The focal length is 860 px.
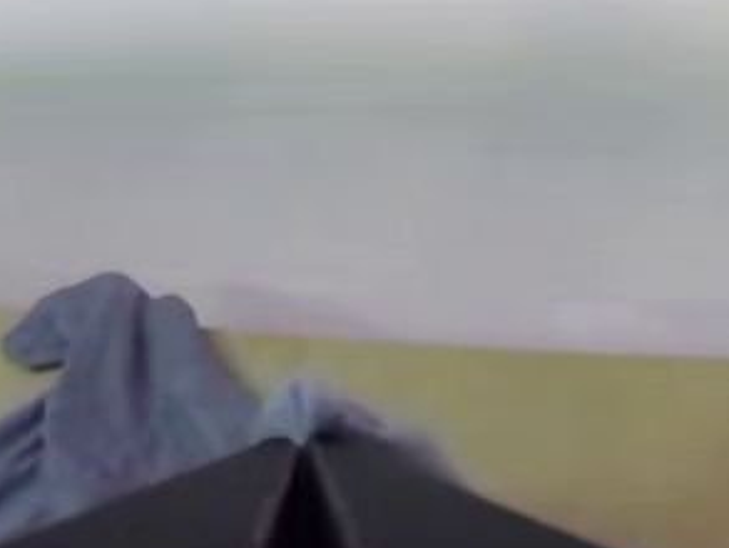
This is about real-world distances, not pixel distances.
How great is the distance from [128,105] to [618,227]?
11.92 inches

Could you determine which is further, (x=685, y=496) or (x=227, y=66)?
(x=227, y=66)

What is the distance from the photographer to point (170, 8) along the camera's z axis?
1.456ft

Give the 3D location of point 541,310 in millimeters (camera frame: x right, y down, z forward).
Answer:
(114, 24, 546)

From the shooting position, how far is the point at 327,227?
1.762 feet

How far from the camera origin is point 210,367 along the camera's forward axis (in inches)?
18.03

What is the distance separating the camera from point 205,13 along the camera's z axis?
44.3 centimetres

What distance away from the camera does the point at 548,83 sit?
43.1 cm

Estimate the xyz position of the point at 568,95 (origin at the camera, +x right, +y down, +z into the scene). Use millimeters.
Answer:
(108, -92, 433)

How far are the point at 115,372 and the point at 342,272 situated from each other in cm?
17.3

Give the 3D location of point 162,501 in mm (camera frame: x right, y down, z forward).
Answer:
(-18, 20, 72)

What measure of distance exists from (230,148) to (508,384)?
0.217 metres

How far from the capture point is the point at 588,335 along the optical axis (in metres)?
0.552

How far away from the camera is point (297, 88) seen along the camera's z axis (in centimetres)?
46.7

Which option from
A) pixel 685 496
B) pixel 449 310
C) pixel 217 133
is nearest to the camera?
pixel 685 496

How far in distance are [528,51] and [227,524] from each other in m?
0.389

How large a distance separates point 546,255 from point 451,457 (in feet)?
0.525

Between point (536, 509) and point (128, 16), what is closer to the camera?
point (536, 509)

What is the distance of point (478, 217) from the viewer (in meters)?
0.505

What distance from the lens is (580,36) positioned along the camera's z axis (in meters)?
0.408

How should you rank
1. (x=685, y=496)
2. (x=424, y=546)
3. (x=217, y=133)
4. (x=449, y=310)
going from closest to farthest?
(x=424, y=546) < (x=685, y=496) < (x=217, y=133) < (x=449, y=310)

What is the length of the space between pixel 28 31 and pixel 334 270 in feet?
0.816
